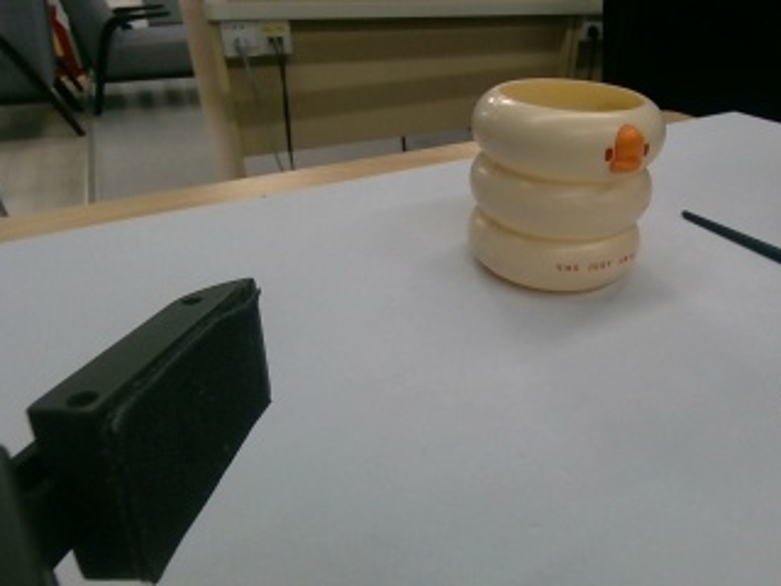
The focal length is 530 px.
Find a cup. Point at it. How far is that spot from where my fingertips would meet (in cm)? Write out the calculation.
Where the fingertips would meet: at (518, 302), depth ≈ 11.2 cm
Cup: at (569, 133), depth ≈ 25.1 cm
Forward = object depth − fingertip depth = 25.1 − 11.2 = 13.9 cm
Right of the fingertips ≈ 3.7 cm
Down from the fingertips ≈ -7.8 cm
Straight-line distance = √(forward² + right² + down²) = √(13.9² + 3.7² + (-7.8)²) = 16.4 cm
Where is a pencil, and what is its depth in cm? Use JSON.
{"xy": [774, 252], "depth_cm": 35.3}
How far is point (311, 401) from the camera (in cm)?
22.6
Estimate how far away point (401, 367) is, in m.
0.246
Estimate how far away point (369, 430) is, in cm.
21.3
